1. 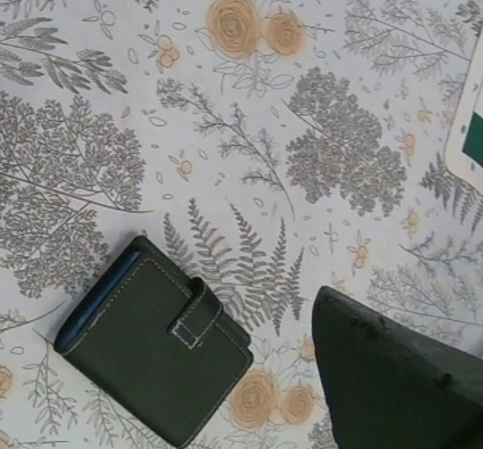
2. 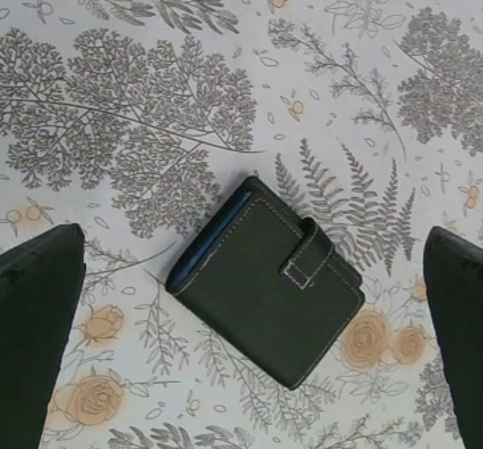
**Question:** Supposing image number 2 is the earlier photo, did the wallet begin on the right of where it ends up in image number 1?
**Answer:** yes

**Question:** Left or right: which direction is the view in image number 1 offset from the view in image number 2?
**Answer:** right

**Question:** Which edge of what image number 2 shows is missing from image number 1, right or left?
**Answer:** left

